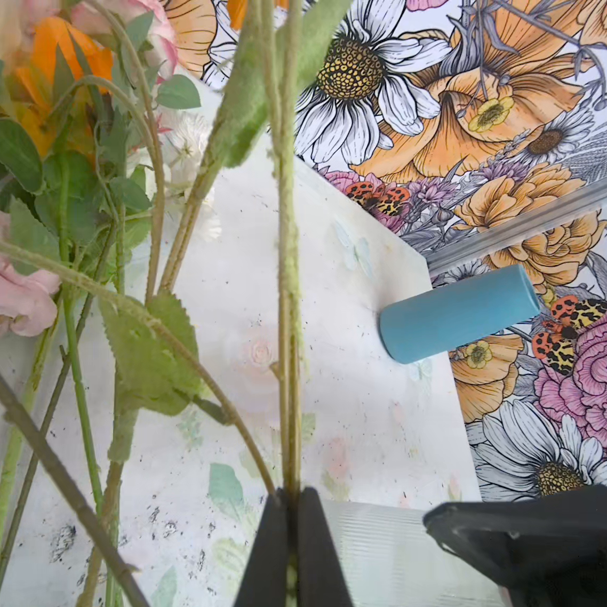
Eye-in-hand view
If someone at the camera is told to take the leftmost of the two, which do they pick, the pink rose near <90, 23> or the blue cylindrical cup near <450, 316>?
the pink rose

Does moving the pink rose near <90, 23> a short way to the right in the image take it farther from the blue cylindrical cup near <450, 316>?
no

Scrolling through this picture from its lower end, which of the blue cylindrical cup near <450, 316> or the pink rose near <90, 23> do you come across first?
the blue cylindrical cup

